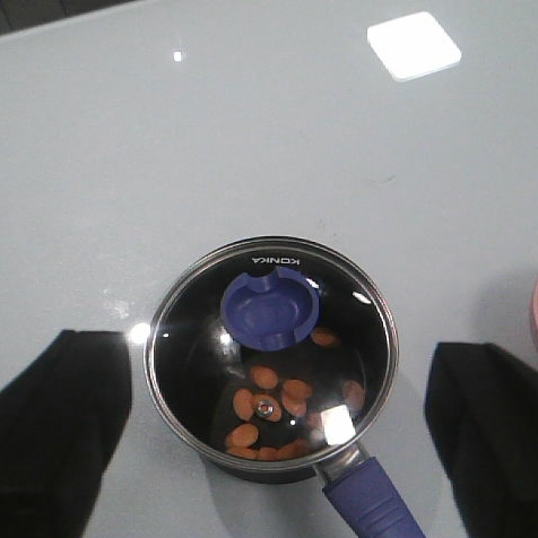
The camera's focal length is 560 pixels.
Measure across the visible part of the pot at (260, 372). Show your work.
Real span ≈ 14.6 cm
Opposite edges: (160, 414), (391, 382)
Span in pixels = √((391 − 160)² + (414 − 382)²) = 233 px
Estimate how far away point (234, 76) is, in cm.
65.6
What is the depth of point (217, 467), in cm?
41.8
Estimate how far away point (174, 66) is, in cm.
66.6
